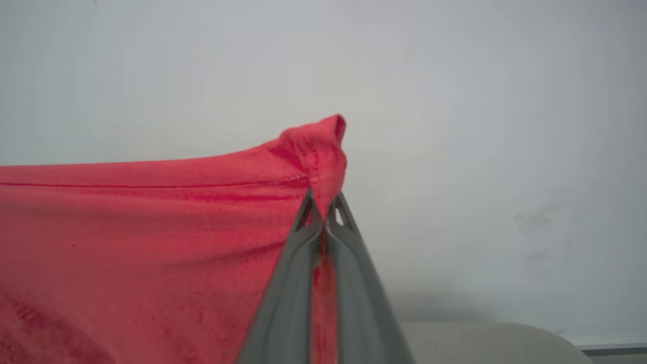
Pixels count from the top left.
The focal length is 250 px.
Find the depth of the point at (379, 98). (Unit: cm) 36.6 cm.
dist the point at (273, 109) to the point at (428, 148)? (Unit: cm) 25.5 cm.
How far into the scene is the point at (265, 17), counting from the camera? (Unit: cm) 33.1 cm.
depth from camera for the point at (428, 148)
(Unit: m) 0.397 m.
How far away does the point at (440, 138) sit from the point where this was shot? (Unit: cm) 38.7 cm.
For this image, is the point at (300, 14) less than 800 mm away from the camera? Yes.
